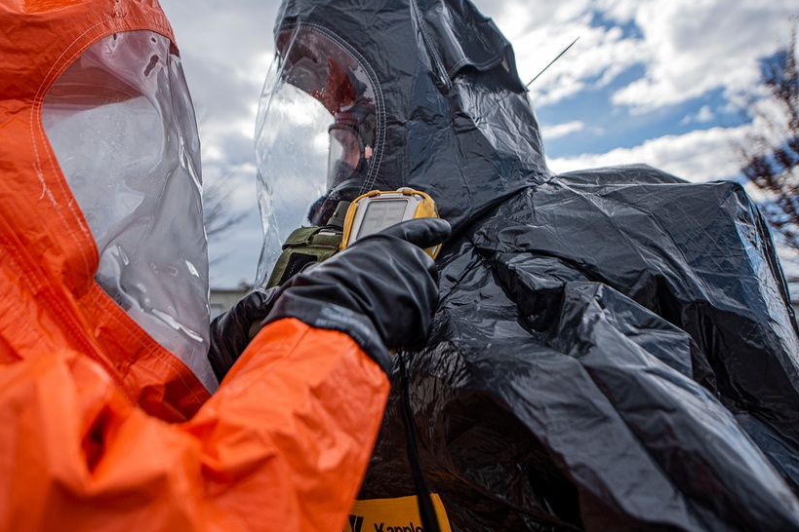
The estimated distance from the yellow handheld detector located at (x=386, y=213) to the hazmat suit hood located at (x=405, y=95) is 17.1 centimetres.
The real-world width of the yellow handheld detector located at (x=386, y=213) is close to 8.8 centimetres.
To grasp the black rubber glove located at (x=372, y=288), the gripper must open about 10.6 centimetres.
